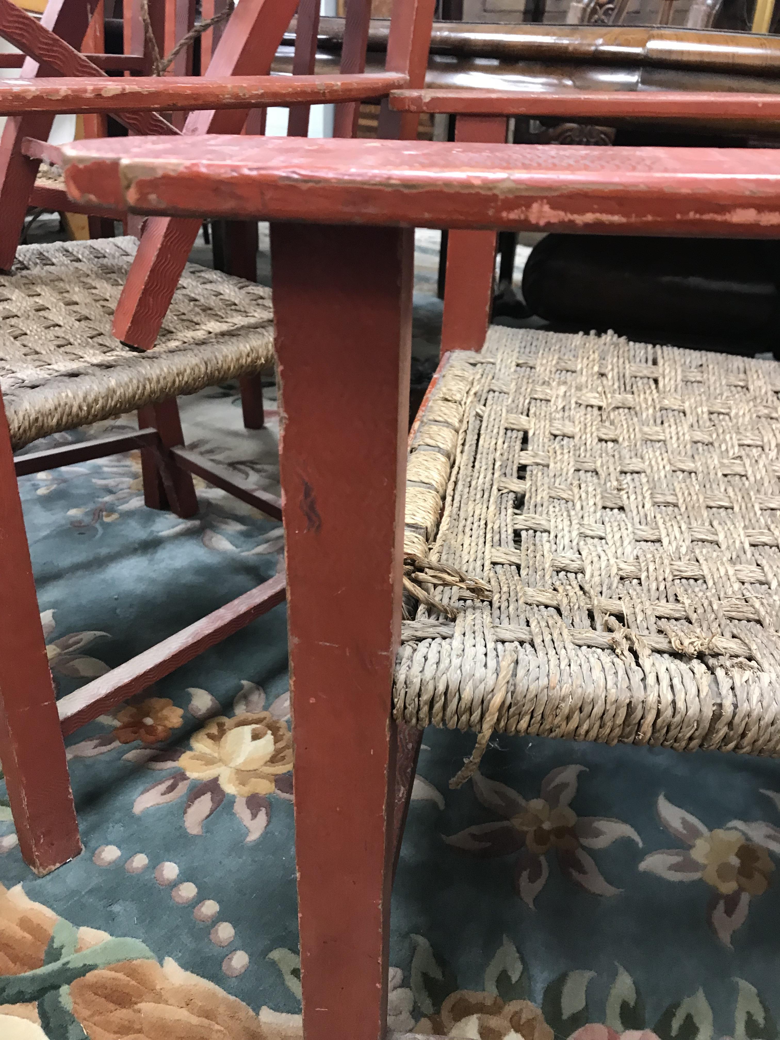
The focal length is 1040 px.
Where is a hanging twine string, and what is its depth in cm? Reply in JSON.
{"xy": [488, 721], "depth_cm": 55.2}
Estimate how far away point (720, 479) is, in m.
0.73
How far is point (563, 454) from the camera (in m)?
0.75
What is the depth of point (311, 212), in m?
0.45
